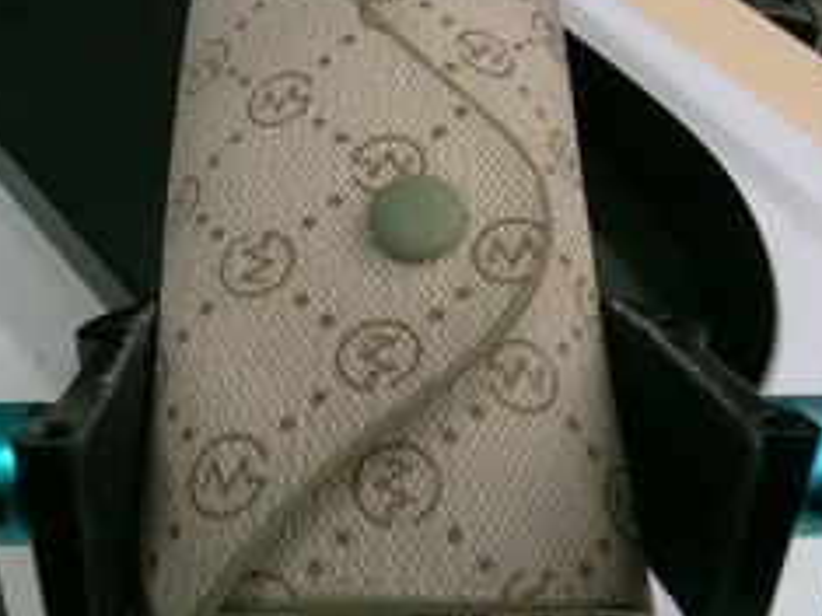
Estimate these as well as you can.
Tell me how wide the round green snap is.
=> Approximately 1.1 cm.
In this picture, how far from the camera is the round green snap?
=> That's 8.7 cm.
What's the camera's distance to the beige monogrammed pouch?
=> About 8.6 cm from the camera.
